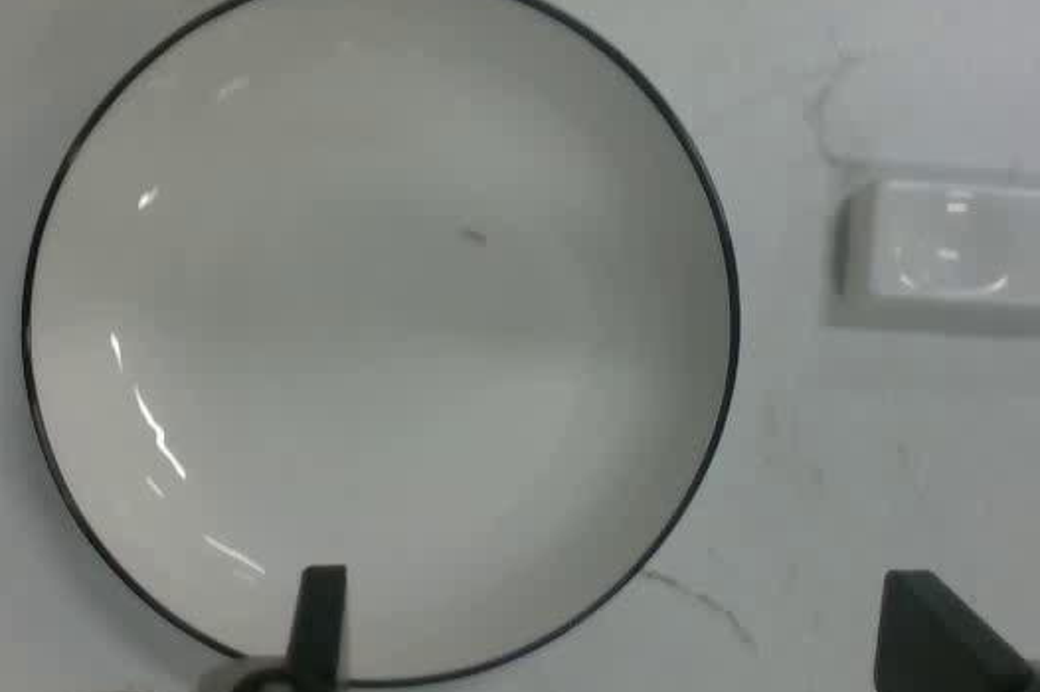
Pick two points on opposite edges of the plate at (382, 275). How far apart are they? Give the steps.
Physical size ≈ 19.0 cm
Opposite edges: (33, 240), (726, 403)
Size in the image = √((726 − 33)² + (403 − 240)²) = 712 px
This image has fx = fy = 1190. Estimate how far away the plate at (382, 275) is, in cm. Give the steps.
Distance = focal length × physical size / size in the image = 1190 × 19.0 / 712 = 31.8 cm
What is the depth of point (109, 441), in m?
0.327
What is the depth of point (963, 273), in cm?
31.7
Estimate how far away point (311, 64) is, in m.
0.324
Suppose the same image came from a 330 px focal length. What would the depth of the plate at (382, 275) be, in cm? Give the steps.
Distance = focal length × physical size / size in the image = 330 × 19.0 / 712 = 8.8 cm
